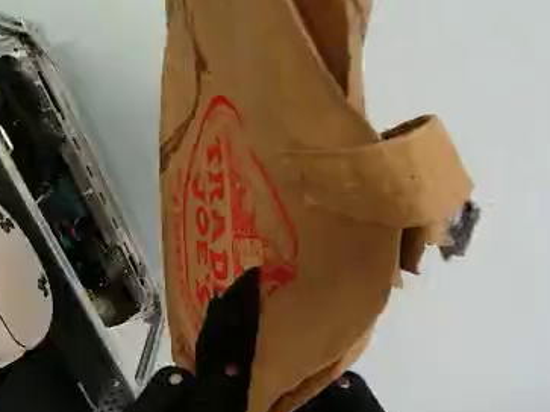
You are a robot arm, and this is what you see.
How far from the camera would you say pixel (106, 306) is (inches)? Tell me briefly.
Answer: Looking through the camera, pixel (106, 306) is about 24.6in away.
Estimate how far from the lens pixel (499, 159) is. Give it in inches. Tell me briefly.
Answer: Pixel (499, 159) has a depth from the camera of 31.8in.
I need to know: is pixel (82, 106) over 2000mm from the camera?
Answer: No.
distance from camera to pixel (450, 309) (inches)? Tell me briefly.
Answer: From the viewpoint of this photo, pixel (450, 309) is 35.6in away.
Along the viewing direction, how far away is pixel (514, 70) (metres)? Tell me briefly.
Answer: Looking through the camera, pixel (514, 70) is about 0.757m away.
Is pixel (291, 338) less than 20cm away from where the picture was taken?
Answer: Yes.
